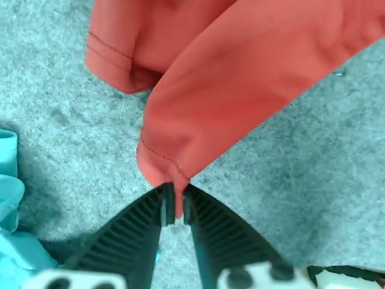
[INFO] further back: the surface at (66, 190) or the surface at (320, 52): The surface at (66, 190).
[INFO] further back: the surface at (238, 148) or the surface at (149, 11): The surface at (238, 148).
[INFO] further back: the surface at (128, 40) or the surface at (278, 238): The surface at (278, 238).
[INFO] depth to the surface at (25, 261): 162 mm.
